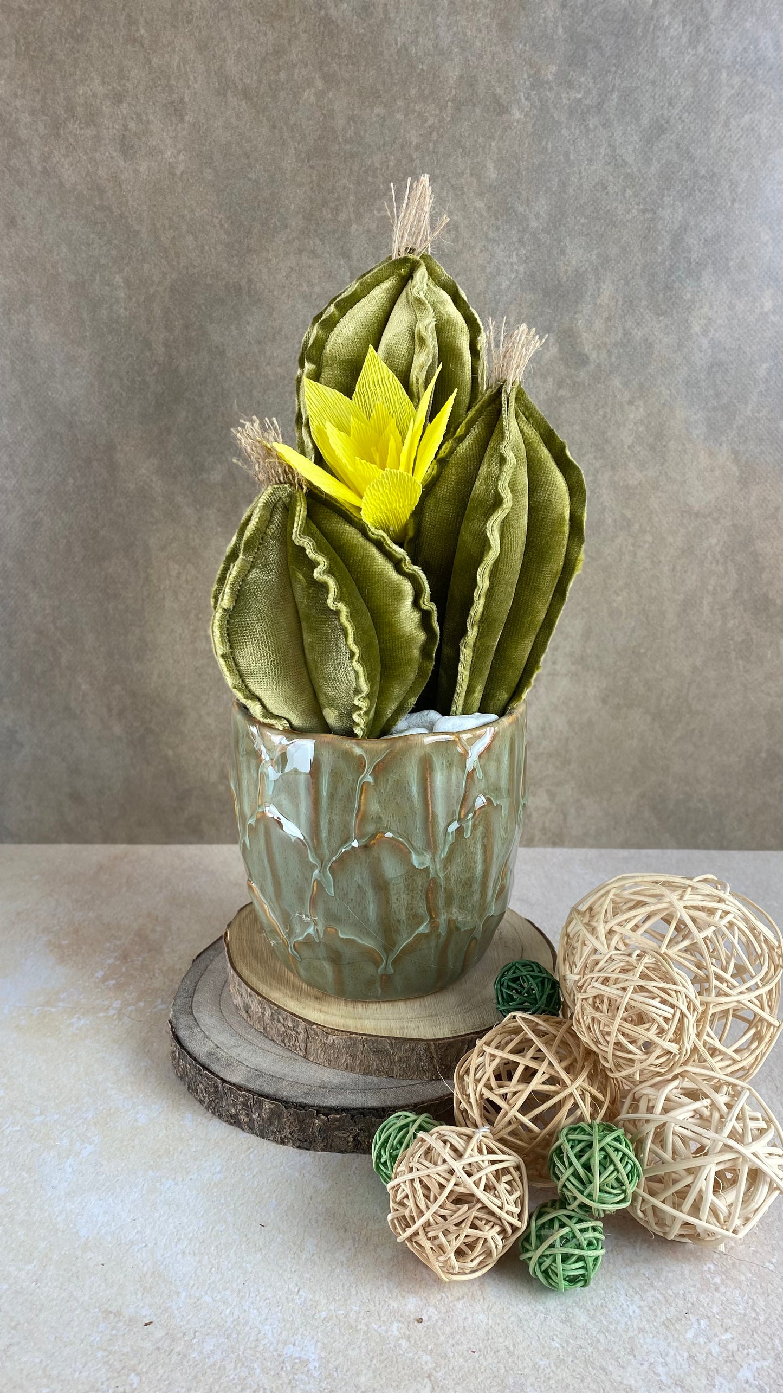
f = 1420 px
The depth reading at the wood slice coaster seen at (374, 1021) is 67.4 centimetres.
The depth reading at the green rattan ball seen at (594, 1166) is 55.2 centimetres.
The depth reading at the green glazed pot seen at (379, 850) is 64.8 centimetres.
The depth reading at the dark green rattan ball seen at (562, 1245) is 56.2 centimetres.
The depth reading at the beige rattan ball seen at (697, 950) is 61.7 centimetres.
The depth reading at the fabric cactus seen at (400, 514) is 65.8 centimetres.
